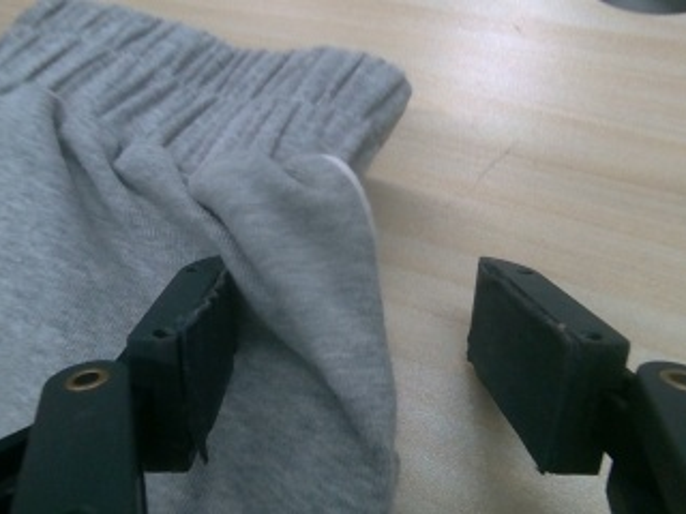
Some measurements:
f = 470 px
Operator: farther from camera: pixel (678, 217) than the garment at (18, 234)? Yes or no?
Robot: Yes.
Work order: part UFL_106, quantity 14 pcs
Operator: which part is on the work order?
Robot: UFL_106
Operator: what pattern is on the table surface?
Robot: light wood grain
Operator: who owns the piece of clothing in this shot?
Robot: Can't tell who owns it from the photo.
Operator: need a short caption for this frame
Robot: A gripper's dark jaws open around the edge of a grey garment with a gathered band, lying on a table.
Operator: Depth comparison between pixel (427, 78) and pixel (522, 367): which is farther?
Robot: Pixel (427, 78).
